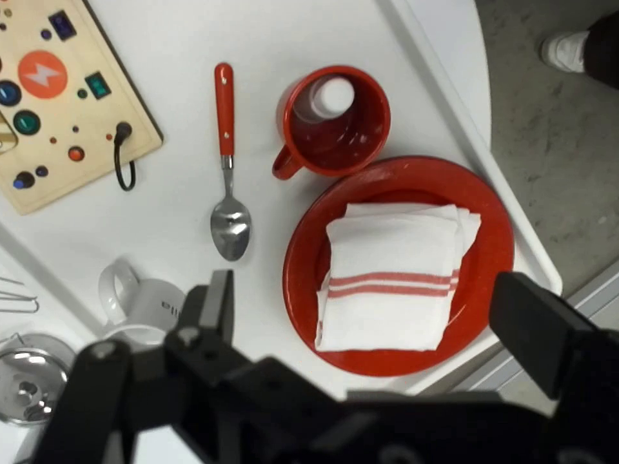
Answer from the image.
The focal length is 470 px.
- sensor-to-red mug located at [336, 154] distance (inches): 17.6
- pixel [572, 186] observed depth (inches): 58.3
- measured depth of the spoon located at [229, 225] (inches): 18.6
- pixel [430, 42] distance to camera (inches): 18.7
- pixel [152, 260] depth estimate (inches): 19.2
